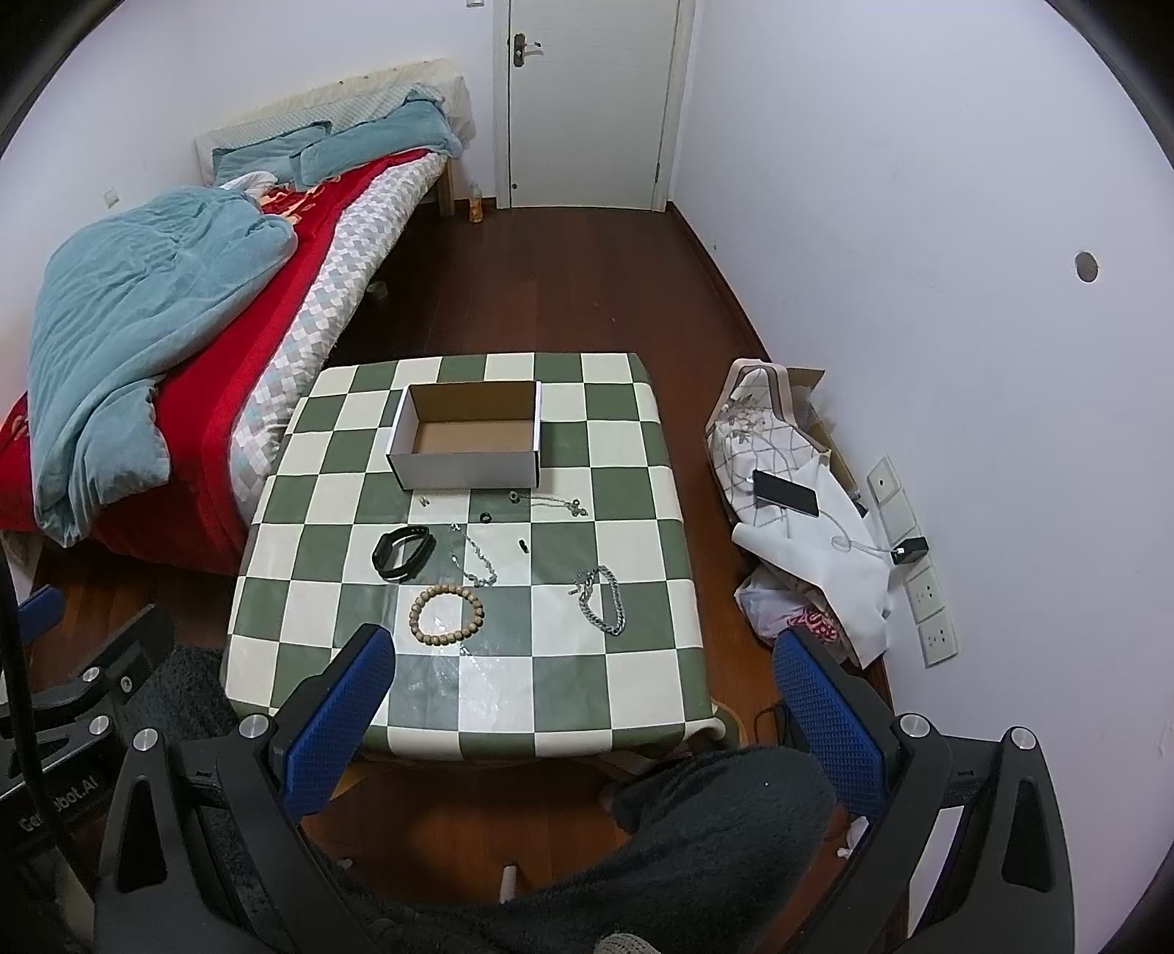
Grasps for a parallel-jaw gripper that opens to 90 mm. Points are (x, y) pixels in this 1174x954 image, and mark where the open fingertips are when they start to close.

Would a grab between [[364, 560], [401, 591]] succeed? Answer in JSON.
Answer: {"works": false, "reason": "slips"}

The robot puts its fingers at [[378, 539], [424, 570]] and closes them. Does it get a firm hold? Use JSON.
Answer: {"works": true}

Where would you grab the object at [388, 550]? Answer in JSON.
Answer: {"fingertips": [[380, 531], [423, 579]]}

